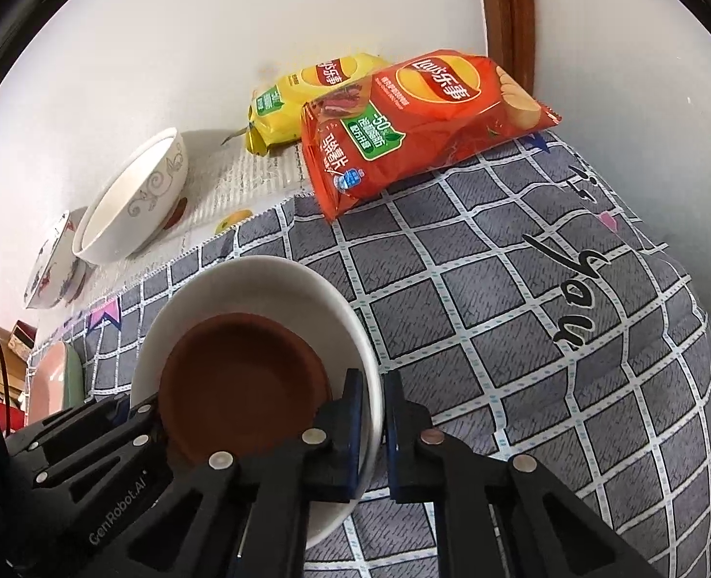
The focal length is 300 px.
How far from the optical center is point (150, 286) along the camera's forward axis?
238mm

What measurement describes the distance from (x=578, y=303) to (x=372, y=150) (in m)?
0.151

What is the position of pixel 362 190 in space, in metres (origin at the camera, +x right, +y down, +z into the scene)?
(0.004, -0.062, 0.182)

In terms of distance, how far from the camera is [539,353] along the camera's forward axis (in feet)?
0.401

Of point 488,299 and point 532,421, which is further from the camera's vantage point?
point 488,299

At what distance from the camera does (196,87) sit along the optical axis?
0.287 meters

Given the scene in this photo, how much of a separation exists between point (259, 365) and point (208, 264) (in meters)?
0.137

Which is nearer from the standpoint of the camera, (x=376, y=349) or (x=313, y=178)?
(x=376, y=349)

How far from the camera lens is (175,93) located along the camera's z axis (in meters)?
0.282

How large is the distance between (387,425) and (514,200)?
17.7 cm

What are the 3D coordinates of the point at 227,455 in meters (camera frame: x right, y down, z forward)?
(-0.036, 0.045, 0.067)

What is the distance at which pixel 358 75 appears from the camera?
0.823 ft

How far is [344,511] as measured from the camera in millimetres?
76

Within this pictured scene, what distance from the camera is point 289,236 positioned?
0.210 m

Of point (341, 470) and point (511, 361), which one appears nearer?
point (341, 470)

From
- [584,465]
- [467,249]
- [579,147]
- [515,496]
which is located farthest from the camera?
[579,147]

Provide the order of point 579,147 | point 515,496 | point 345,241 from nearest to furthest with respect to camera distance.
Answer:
1. point 515,496
2. point 345,241
3. point 579,147

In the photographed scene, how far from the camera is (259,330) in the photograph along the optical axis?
0.120 metres

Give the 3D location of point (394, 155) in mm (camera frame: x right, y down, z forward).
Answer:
(24, -85, 175)

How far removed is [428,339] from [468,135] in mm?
140

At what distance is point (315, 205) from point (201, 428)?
17.0 cm

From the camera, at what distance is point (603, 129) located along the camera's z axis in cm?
22.9

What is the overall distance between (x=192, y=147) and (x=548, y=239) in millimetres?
450
